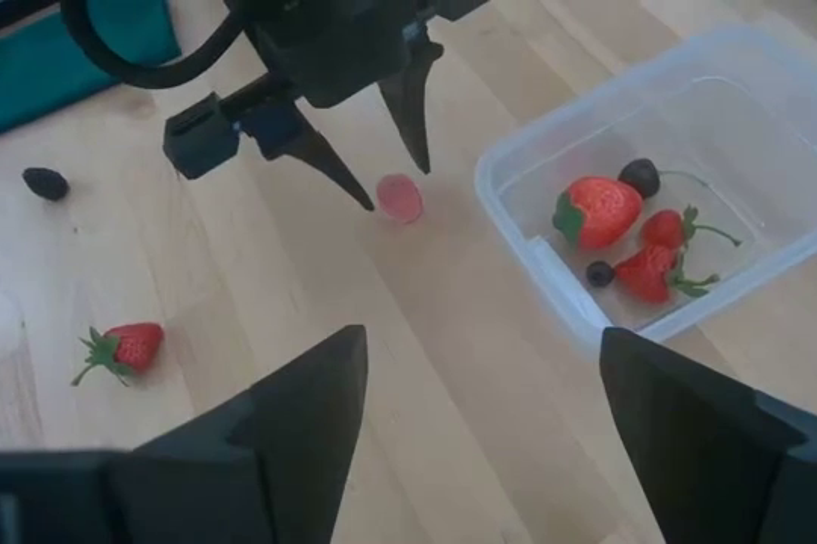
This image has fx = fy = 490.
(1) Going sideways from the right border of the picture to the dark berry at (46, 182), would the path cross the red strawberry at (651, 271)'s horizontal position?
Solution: yes
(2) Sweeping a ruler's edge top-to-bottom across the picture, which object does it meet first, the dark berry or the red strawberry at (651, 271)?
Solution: the dark berry
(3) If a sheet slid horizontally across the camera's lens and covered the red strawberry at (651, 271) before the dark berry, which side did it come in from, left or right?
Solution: right
